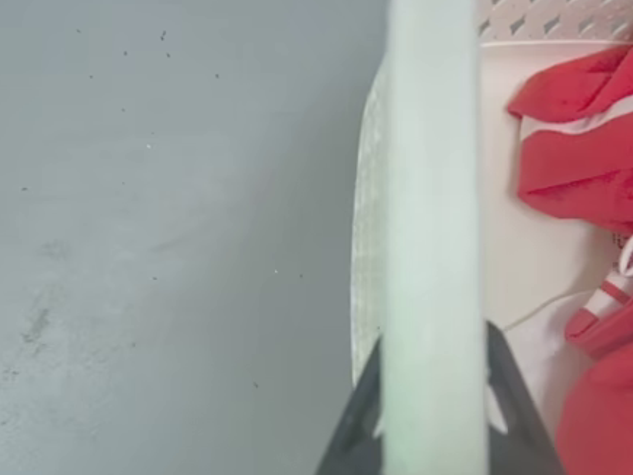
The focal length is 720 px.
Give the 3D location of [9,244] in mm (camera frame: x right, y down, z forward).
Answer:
(-120, 4, 310)

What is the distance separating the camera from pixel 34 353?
0.307 m

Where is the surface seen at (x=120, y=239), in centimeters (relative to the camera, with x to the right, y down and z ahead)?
(-7.8, 0.2, 31.0)

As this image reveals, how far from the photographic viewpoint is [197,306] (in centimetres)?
31.0

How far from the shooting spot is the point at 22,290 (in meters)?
0.309

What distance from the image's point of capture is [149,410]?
0.308 m

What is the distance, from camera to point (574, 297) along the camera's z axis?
0.886 ft

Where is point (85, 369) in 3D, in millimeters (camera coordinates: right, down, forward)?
(-92, 54, 308)

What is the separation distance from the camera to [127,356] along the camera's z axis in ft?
1.011

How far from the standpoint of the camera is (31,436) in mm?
306

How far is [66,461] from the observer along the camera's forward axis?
30.6 cm

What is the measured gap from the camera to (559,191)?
0.265m
